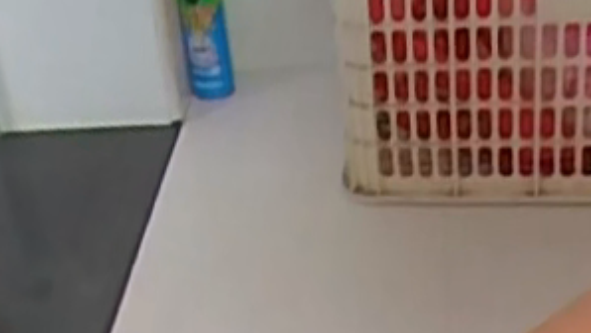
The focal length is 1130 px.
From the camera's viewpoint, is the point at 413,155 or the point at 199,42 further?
the point at 199,42

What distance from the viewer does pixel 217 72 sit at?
1361mm

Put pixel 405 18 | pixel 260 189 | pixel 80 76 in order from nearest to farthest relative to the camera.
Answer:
pixel 405 18
pixel 260 189
pixel 80 76

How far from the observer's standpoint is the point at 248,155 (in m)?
1.19

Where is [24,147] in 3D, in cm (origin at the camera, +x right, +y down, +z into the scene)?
(-32.3, -2.3, 133.2)

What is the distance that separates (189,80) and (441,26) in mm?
392

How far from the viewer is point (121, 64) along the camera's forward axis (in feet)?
4.22

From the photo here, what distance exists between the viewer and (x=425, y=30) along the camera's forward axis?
3.487 feet

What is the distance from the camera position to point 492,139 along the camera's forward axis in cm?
113.4

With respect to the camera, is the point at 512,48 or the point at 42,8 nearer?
the point at 512,48

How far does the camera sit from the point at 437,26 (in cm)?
106.0

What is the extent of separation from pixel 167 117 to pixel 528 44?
45.8 centimetres

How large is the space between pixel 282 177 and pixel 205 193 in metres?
0.08

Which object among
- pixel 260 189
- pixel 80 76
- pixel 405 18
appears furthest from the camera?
pixel 80 76

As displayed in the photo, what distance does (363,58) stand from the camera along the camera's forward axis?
1.08 meters

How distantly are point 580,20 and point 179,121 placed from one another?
48.5 cm

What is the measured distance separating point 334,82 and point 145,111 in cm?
30.2

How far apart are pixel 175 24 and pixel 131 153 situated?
0.16 m

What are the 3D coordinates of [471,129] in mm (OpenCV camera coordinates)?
(171, -36, 1128)

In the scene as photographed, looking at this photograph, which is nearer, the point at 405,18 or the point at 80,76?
the point at 405,18

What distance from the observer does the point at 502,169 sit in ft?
3.87

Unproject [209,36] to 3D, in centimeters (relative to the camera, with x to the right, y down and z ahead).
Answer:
(-10.1, -15.2, 132.3)

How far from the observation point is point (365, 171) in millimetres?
1139
